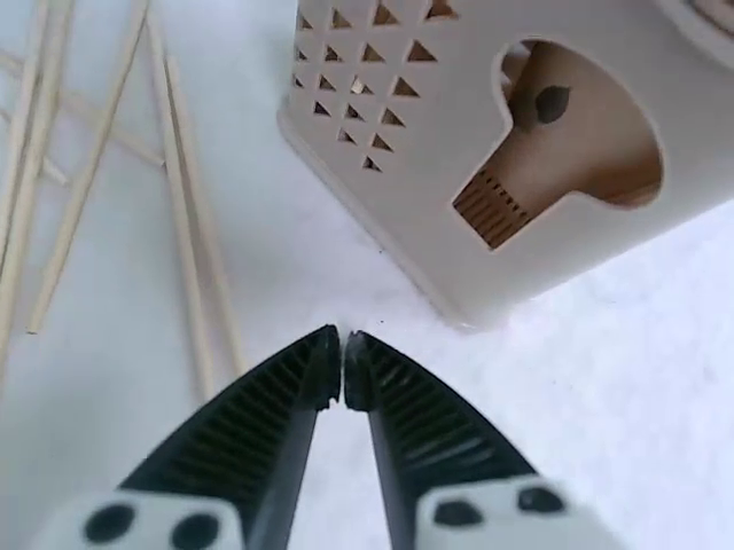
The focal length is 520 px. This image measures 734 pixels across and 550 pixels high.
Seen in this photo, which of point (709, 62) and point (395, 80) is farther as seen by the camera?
point (395, 80)

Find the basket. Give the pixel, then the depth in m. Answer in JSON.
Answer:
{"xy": [401, 149], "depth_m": 0.180}

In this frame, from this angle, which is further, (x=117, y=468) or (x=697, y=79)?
(x=117, y=468)

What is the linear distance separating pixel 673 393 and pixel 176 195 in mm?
247

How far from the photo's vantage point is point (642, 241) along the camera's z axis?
0.141 m

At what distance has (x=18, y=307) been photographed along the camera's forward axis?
189mm

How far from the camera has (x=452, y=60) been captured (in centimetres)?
14.0

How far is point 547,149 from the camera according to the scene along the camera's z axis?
14.4cm

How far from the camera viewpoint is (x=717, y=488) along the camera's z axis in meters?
0.240

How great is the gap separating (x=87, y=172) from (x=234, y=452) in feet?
0.555

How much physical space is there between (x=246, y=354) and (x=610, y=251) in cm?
13.6

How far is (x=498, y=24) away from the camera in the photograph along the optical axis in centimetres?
12.3

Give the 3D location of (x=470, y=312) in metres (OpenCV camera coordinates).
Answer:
(0.039, 0.016, 0.222)

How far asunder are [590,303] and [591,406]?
0.165 feet

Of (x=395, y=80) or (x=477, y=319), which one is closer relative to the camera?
(x=395, y=80)

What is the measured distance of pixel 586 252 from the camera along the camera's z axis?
0.502 ft

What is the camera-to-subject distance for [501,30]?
0.124 m

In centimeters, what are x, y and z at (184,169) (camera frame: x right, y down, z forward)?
(-8.4, -4.6, 22.2)
